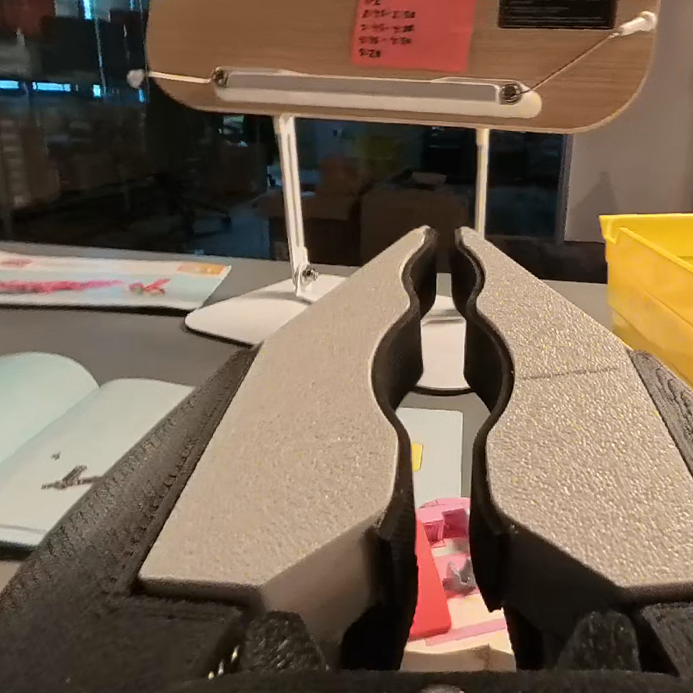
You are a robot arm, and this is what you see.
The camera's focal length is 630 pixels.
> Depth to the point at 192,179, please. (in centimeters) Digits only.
406.4
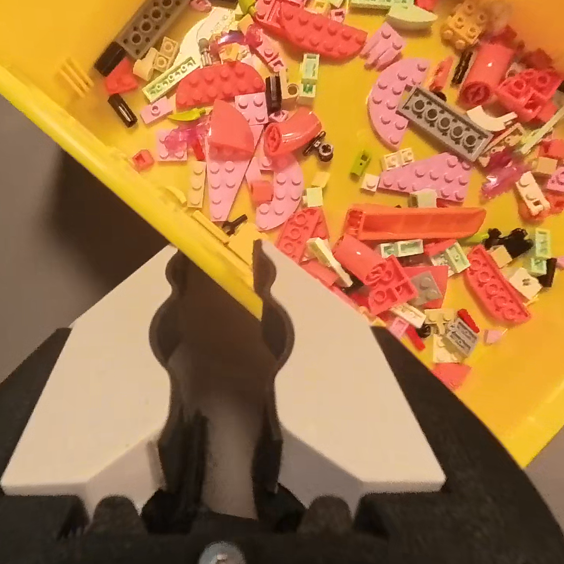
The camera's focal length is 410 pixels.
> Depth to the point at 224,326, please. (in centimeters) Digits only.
22.7
